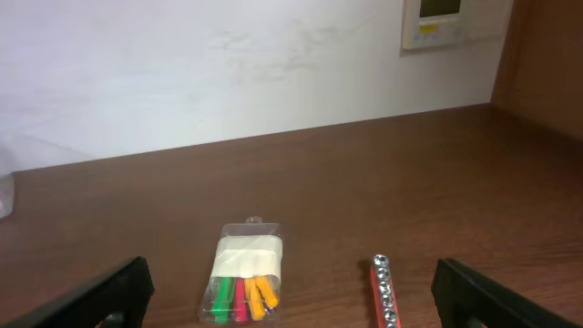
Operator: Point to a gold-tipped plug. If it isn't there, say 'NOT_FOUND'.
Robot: NOT_FOUND
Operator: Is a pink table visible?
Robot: No.
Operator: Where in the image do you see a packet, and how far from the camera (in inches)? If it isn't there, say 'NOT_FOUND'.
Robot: column 243, row 272, 10.9 inches
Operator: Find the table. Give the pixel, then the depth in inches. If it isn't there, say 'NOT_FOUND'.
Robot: column 365, row 164, 19.4 inches
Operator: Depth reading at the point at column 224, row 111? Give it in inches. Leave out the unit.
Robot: 23.5
